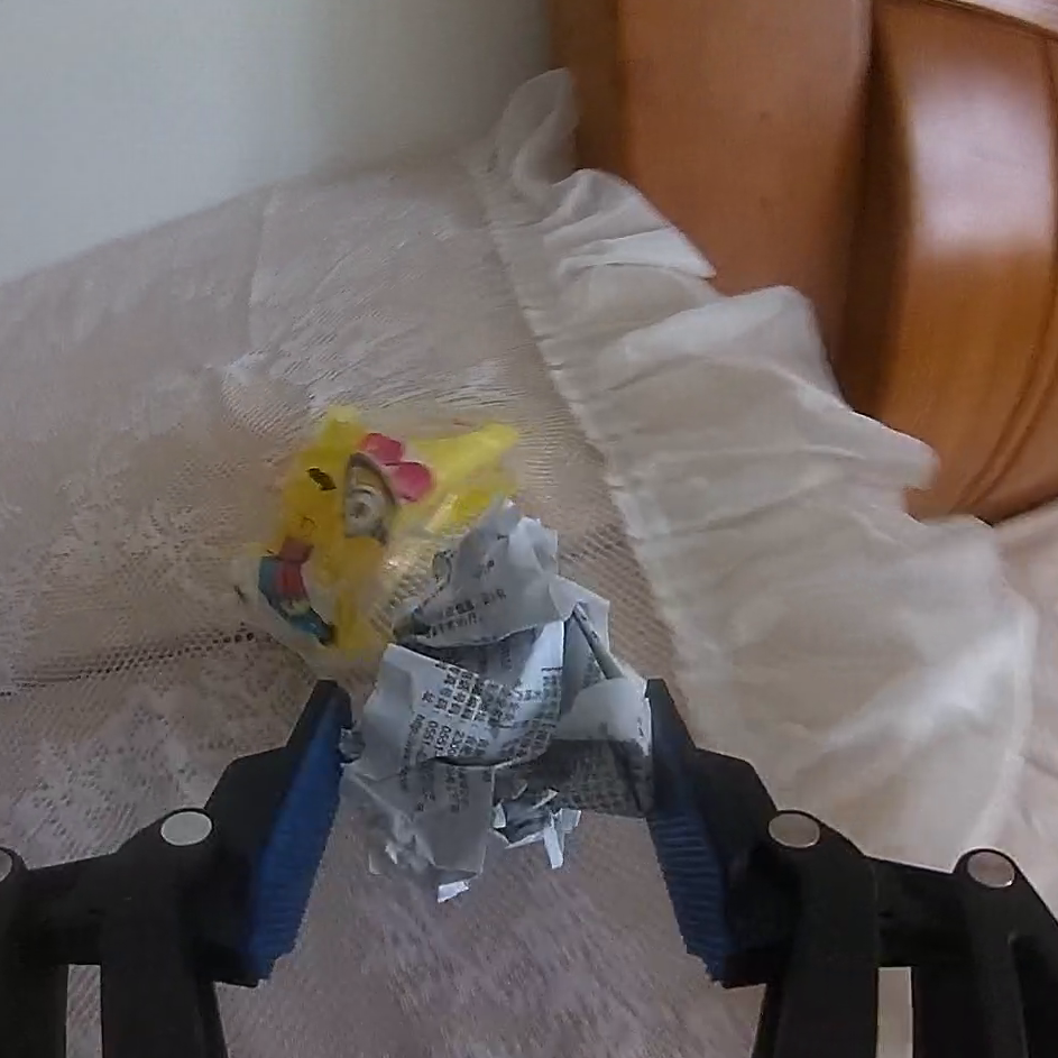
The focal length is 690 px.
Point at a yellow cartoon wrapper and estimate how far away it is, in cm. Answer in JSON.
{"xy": [374, 503], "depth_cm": 15.3}
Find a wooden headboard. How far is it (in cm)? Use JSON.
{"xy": [897, 57], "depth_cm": 23.4}
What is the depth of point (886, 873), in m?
0.067
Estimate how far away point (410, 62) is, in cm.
31.4
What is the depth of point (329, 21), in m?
0.286
